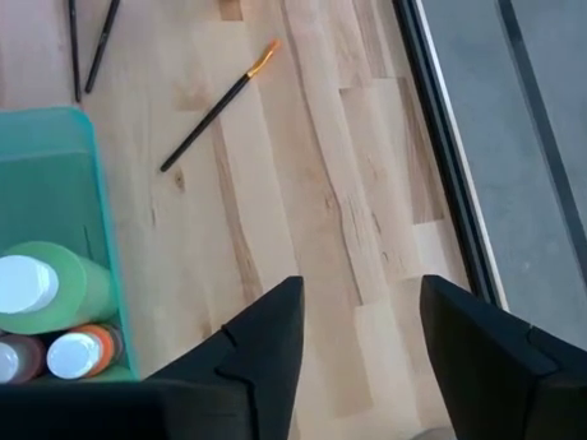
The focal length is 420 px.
How far must I translate sideways so my jaws align with the white cap at x=18, y=282? 15.9 centimeters to the left
Would the hand remain short of the white cap at x=18, y=282 following a 3.7 centimeters forward move along its axis? Yes
